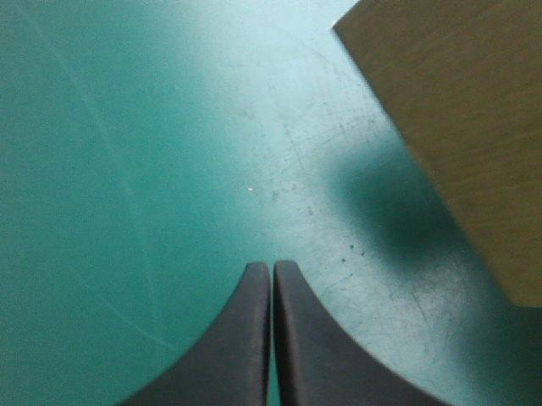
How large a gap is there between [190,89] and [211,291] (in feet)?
0.61

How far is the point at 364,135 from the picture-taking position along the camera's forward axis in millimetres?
373

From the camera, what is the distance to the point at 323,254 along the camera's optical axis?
1.155 ft

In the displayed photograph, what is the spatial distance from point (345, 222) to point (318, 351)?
290 millimetres

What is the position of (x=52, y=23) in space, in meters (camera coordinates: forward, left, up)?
(0.418, 0.213, 0.158)

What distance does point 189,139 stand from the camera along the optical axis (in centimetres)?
38.3

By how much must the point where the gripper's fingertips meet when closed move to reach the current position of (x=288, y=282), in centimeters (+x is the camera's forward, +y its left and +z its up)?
(-1.9, -0.3, 0.7)

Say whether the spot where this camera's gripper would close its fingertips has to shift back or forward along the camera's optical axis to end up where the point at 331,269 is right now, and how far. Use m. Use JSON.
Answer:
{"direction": "forward", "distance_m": 0.229}

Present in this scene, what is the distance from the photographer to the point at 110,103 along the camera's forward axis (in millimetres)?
395

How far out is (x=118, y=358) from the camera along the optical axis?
1.130ft

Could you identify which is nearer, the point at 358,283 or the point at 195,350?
the point at 195,350

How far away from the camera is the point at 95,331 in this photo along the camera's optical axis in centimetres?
35.1

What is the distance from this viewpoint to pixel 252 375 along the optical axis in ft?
0.22

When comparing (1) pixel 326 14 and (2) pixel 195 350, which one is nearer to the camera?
(2) pixel 195 350

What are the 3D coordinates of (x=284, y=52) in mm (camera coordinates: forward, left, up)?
(396, -16, 123)

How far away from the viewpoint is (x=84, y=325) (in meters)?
0.35

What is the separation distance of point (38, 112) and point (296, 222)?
0.26 meters

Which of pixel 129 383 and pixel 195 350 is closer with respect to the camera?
pixel 195 350

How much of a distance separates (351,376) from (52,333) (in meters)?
0.36

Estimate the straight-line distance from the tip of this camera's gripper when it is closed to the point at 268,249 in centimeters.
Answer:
23.7

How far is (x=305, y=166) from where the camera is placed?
370 millimetres

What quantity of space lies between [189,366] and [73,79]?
397 millimetres

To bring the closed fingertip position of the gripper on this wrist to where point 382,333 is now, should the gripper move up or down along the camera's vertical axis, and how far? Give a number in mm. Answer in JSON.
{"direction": "down", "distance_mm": 89}

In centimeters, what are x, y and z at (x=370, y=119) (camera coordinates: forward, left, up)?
(37.6, -9.3, 5.6)

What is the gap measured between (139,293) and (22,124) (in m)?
0.20
